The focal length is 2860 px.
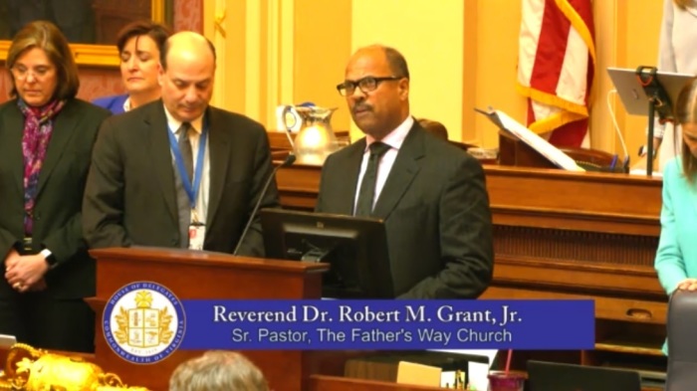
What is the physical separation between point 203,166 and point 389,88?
2.34ft

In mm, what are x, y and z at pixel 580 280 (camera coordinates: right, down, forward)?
(792, 289, 9773)

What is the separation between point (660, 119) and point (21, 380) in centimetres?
404

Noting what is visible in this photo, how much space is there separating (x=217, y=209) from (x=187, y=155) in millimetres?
242

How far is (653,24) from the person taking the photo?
14.1 meters

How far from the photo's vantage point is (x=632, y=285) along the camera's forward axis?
9.59 meters

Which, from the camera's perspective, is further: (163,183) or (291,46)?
(291,46)

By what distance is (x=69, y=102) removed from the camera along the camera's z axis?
9.55 m

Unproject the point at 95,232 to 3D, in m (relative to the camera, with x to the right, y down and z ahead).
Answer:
(-0.76, 0.11, 8.59)

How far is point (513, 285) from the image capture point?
10023 mm

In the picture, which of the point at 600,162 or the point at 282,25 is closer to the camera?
the point at 600,162

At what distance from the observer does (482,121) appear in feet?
47.5

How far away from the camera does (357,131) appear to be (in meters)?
14.0

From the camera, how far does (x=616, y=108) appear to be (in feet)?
46.6

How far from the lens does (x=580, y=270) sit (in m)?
9.77

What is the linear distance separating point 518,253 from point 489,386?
3.36m

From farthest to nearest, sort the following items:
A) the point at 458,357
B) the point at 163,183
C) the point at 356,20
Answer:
1. the point at 356,20
2. the point at 163,183
3. the point at 458,357

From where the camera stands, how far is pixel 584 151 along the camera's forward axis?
1170cm

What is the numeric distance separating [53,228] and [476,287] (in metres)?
1.88

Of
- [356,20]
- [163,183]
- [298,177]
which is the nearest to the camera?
[163,183]

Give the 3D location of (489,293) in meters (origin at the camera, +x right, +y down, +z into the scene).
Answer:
(0.49, 0.34, 10.02)

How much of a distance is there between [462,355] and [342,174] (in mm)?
1606

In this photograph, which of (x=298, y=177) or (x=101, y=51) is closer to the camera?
(x=298, y=177)
